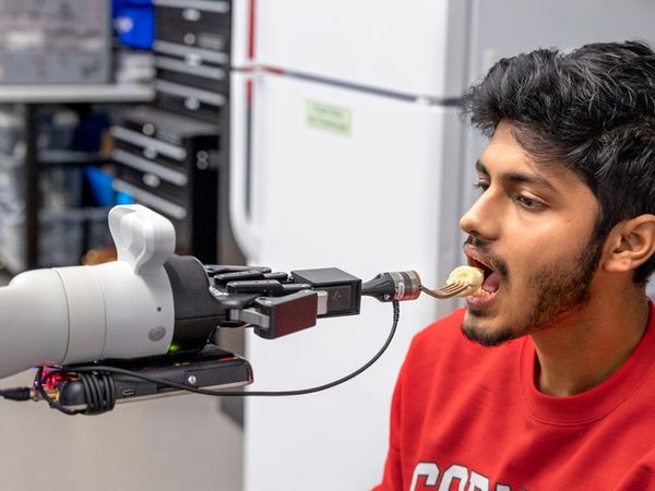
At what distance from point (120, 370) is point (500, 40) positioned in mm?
1268

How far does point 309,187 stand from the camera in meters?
2.28

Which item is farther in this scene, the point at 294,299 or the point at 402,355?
the point at 402,355

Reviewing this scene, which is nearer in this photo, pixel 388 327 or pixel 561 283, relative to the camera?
pixel 561 283

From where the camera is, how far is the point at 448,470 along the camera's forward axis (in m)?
1.34

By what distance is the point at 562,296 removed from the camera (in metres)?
1.20

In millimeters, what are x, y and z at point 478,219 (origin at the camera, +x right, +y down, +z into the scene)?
(173, -29, 1205)

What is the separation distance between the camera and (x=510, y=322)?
3.97ft

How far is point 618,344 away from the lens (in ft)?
4.08

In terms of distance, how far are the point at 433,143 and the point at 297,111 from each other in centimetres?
48

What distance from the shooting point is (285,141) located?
2.35 m

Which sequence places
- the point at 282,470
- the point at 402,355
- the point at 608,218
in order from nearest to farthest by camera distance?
the point at 608,218, the point at 402,355, the point at 282,470

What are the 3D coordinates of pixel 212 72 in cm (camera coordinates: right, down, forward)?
(-43, -65, 396)

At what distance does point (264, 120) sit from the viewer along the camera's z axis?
95.5 inches

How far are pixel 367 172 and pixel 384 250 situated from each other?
0.16 metres

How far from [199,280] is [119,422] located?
266 cm

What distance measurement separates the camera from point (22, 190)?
14.7 feet

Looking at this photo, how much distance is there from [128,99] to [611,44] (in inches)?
139

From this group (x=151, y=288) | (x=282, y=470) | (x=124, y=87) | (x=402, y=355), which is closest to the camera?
(x=151, y=288)

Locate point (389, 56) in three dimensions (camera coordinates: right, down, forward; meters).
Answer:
(0.12, -0.36, 2.00)

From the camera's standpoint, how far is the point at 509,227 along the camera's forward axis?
1.20 meters

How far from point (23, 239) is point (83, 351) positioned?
3.83 metres

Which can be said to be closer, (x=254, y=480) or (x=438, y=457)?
(x=438, y=457)
